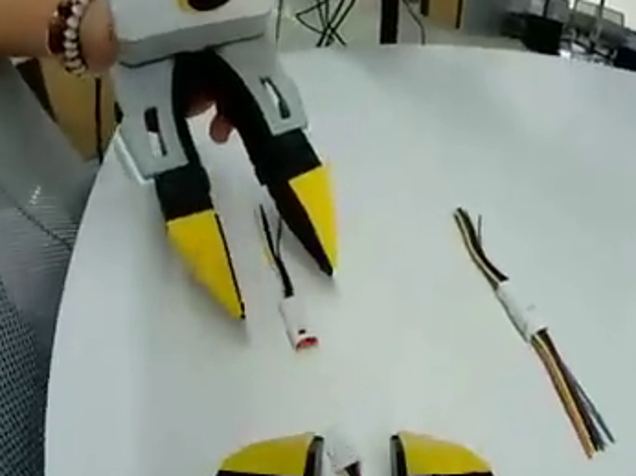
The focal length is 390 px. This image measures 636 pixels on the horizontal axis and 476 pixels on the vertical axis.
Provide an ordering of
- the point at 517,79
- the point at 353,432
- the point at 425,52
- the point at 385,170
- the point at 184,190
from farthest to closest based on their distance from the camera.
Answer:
the point at 425,52 > the point at 517,79 > the point at 385,170 > the point at 184,190 > the point at 353,432

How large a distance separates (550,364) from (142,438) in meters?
0.186

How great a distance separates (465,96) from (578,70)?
403 mm

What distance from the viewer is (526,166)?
0.284 metres

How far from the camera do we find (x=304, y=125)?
18.9 cm

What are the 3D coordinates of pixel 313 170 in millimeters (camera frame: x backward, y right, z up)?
(-184, -2, 32)

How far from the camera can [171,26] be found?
145 millimetres

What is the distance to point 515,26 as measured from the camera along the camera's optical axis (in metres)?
3.921

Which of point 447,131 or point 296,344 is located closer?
point 296,344

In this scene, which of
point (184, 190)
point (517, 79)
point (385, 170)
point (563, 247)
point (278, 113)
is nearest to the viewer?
point (184, 190)

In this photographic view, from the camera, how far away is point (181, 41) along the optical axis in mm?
159

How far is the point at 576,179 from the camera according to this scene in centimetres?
27.4

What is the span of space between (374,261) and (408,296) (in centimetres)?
2.9

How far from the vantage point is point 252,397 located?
0.498ft

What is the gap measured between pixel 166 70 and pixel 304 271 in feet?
0.414

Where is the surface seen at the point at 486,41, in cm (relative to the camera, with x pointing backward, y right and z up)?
(-374.0, 185.5, 229.2)

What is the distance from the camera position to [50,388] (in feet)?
0.498

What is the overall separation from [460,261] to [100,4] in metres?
0.250

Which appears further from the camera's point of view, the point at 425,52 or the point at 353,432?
the point at 425,52

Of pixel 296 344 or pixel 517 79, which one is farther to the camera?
pixel 517 79

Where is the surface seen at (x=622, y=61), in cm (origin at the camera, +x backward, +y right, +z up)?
(-290.5, 318.3, 200.3)

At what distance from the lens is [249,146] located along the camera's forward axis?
200 millimetres
